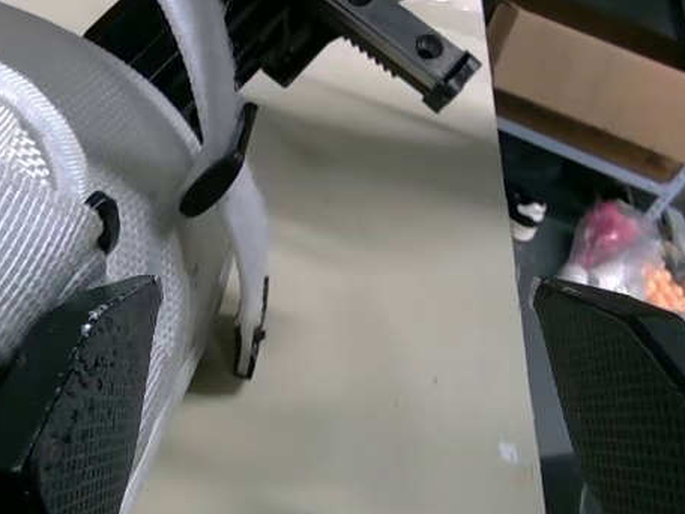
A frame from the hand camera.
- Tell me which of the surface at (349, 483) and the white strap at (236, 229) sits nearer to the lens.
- The white strap at (236, 229)
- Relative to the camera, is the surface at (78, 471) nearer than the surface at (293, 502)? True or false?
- True
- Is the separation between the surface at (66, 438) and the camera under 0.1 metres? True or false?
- True
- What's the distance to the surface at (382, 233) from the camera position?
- 0.212 metres
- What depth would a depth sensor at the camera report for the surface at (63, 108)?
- 0.093 metres
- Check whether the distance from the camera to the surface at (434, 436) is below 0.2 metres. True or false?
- True
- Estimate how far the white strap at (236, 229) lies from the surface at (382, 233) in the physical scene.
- 0.103 metres
